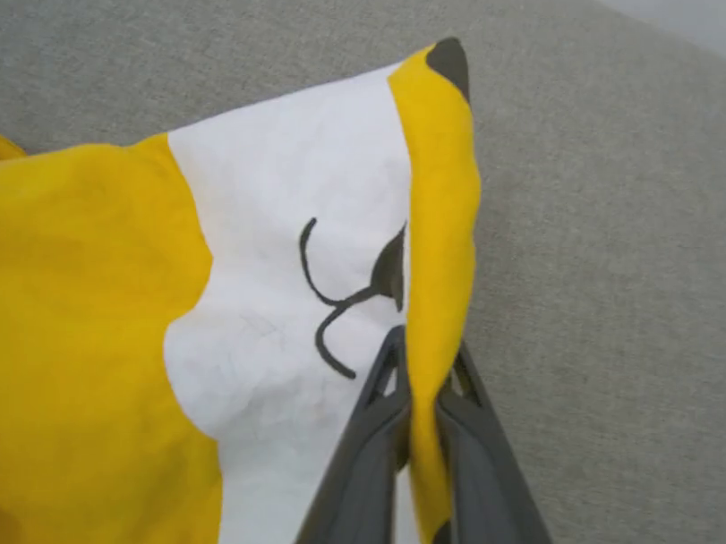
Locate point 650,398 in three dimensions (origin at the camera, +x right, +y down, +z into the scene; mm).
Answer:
(108, 47, 149)

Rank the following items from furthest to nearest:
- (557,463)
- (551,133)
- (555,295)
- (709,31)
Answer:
(709,31), (551,133), (555,295), (557,463)

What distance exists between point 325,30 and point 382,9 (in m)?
0.031

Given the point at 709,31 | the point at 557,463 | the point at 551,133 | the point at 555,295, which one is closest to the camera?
the point at 557,463

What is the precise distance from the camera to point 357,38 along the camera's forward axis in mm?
208

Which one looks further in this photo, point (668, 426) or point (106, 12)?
point (106, 12)

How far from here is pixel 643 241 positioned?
0.174m

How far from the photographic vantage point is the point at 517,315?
158 millimetres

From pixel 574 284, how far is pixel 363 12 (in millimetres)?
157

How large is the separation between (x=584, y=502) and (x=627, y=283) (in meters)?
0.087

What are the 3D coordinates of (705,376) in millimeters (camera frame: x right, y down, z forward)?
(135, 40, 153)

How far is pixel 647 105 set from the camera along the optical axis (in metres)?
0.203

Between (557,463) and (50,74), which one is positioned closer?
(557,463)

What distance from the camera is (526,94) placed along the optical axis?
0.200m

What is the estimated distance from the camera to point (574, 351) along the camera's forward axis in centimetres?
15.4

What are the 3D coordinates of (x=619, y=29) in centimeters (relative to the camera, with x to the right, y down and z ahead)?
(13.4, -12.8, 22.4)

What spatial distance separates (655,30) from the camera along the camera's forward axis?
0.227 m

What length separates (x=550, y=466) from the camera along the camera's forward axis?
0.452 ft

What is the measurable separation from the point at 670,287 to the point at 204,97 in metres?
0.203

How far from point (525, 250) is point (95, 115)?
0.174 metres

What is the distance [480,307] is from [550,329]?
2.8cm

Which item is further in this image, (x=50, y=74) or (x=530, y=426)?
(x=50, y=74)

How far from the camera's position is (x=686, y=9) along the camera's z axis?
9.37 inches
